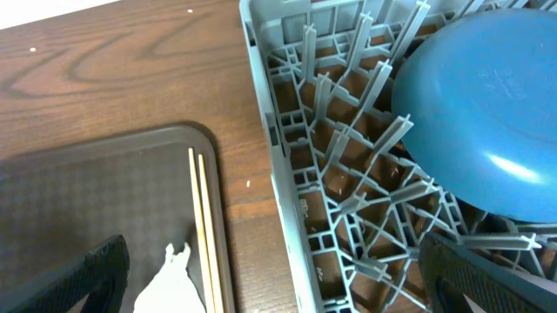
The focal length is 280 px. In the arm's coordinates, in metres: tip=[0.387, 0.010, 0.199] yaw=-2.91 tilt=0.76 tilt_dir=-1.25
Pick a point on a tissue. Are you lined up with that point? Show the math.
Tissue: pixel (170, 283)
Where the gripper would land, going straight down: (288, 254)
Offset right in the picture ≈ -0.126 m
Offset up in the picture ≈ -0.030 m
Picture right, in the arm's axes = (cos(yaw), sin(yaw)) = (cos(-2.91), sin(-2.91)) = (-0.973, -0.230)
Picture up, in the arm's axes = (-sin(yaw), cos(yaw)) = (0.230, -0.973)
Move = offset right * picture right + offset up * picture up = -0.126 * (-0.973, -0.230) + (-0.030) * (0.230, -0.973) = (0.116, 0.058) m
Goal = tip + move = (0.387, 0.010) + (0.116, 0.058) = (0.503, 0.068) m
Distance to move = sqrt(0.116^2 + 0.058^2) = 0.130 m
Lined up (within 0.02 m)? 0.130 >= 0.02, so no
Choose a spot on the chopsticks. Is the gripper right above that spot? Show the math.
Chopsticks: pixel (201, 217)
Where the gripper would land, going straight down: (288, 254)
Offset right in the picture ≈ -0.097 m
Offset up in the picture ≈ 0.035 m
Picture right, in the arm's axes = (cos(yaw), sin(yaw)) = (cos(-2.91), sin(-2.91)) = (-0.973, -0.230)
Picture up, in the arm's axes = (-sin(yaw), cos(yaw)) = (0.230, -0.973)
Move = offset right * picture right + offset up * picture up = -0.097 * (-0.973, -0.230) + 0.035 * (0.230, -0.973) = (0.102, -0.012) m
Goal = tip + move = (0.387, 0.010) + (0.102, -0.012) = (0.489, -0.002) m
Distance to move = sqrt(0.102^2 + (-0.012)^2) = 0.103 m
Lined up (within 0.02 m)? 0.103 >= 0.02, so no
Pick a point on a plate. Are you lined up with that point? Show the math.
Plate: pixel (488, 104)
Where the gripper would land, going straight down: (288, 254)
Offset right in the picture ≈ 0.154 m
Offset up in the picture ≈ 0.108 m
Picture right, in the arm's axes = (cos(yaw), sin(yaw)) = (cos(-2.91), sin(-2.91)) = (-0.973, -0.230)
Picture up, in the arm's axes = (-sin(yaw), cos(yaw)) = (0.230, -0.973)
Move = offset right * picture right + offset up * picture up = 0.154 * (-0.973, -0.230) + 0.108 * (0.230, -0.973) = (-0.125, -0.141) m
Goal = tip + move = (0.387, 0.010) + (-0.125, -0.141) = (0.262, -0.131) m
Distance to move = sqrt((-0.125)^2 + (-0.141)^2) = 0.188 m
Lined up (within 0.02 m)? 0.188 >= 0.02, so no
